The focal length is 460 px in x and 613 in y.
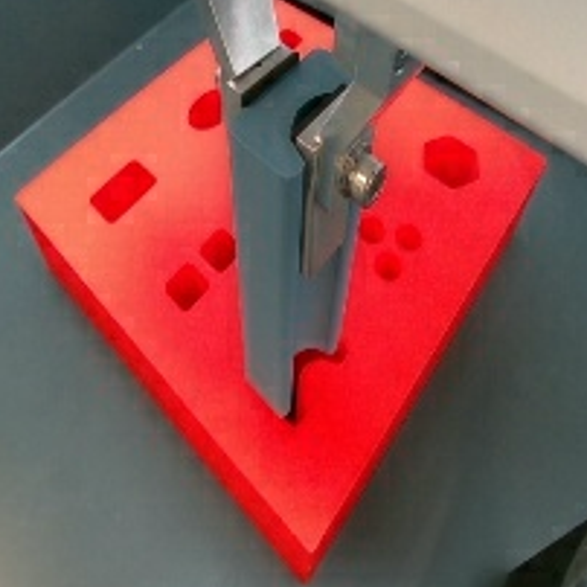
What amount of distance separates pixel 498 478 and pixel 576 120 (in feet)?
0.692

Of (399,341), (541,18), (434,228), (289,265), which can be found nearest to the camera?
(541,18)

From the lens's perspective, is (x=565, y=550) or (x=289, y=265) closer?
(x=289, y=265)

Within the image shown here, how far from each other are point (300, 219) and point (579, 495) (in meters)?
0.206

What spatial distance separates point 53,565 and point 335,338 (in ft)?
0.535

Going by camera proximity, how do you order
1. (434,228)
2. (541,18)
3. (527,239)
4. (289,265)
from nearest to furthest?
(541,18), (289,265), (434,228), (527,239)

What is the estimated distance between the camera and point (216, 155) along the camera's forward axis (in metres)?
0.276

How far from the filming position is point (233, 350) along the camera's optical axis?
0.707 ft

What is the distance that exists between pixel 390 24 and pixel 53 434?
0.242 m

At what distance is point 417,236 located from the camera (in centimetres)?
25.5

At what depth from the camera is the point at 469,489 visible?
9.40 inches

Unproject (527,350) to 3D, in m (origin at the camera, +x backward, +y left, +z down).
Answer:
(-0.279, -0.140, 0.026)

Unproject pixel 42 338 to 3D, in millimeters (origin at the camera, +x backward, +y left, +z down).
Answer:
(-271, 156, 21)

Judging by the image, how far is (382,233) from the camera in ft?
0.840

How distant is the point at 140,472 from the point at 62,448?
0.046m

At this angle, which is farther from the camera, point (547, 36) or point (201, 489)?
point (201, 489)

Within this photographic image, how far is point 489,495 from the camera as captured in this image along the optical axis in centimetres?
23.8

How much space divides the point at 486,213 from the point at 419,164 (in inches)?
1.73

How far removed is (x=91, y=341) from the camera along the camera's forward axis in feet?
0.891

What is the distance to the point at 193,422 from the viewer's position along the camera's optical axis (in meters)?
0.210

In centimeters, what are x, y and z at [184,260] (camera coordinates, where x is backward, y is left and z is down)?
(-23.9, 5.8, -1.3)

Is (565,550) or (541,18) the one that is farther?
(565,550)

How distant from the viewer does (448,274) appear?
0.788 ft
